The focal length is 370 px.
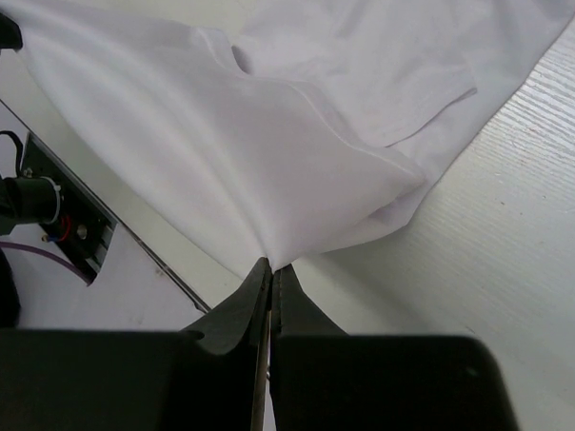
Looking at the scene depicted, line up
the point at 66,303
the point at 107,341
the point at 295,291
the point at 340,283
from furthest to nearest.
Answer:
the point at 66,303 → the point at 340,283 → the point at 295,291 → the point at 107,341

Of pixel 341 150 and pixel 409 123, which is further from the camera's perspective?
pixel 409 123

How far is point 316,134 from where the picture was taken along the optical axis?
25.6cm

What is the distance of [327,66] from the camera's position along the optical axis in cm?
31.9

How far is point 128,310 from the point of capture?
0.475 metres

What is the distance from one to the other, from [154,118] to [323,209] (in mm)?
90

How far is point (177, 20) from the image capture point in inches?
15.76

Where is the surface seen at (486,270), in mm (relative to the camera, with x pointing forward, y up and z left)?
(269, -40, -146)

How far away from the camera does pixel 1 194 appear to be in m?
0.434

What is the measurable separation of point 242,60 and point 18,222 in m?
0.349

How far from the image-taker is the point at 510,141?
0.840 ft

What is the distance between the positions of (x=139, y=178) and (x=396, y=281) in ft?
0.702

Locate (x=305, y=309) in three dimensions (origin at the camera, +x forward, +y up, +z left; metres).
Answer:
(0.090, -0.023, -0.004)

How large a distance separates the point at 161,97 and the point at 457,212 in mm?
218

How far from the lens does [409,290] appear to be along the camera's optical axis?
29.8 cm

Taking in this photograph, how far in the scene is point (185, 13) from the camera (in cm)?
39.5

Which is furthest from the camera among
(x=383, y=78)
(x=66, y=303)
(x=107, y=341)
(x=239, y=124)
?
(x=66, y=303)

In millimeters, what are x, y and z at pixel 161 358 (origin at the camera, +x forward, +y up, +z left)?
(32, -12, 11)

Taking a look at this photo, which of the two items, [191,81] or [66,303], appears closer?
[191,81]

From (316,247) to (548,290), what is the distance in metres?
0.194

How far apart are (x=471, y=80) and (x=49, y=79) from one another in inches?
10.70

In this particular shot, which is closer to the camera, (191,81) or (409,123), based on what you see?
(191,81)

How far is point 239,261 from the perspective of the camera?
156 millimetres
